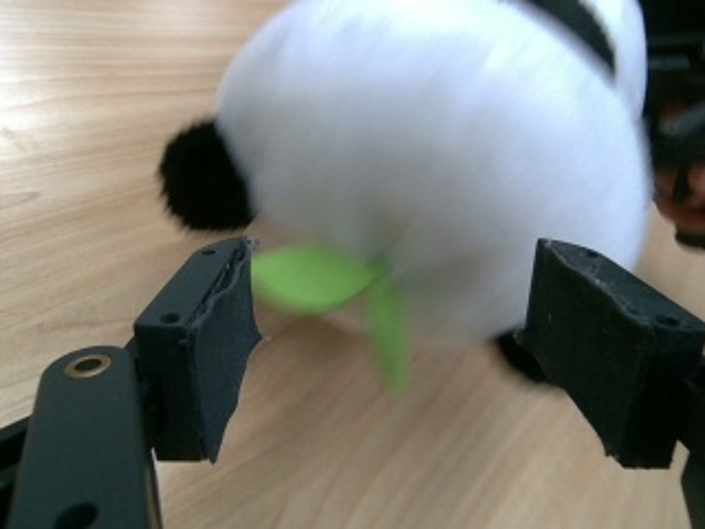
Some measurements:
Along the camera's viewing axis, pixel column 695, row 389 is 7 cm out.
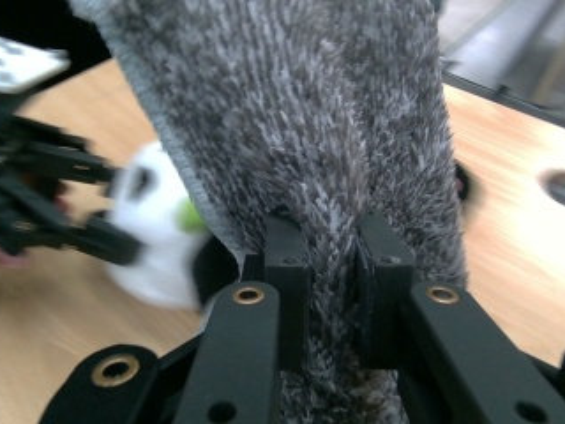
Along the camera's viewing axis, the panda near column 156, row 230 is 24 cm out.
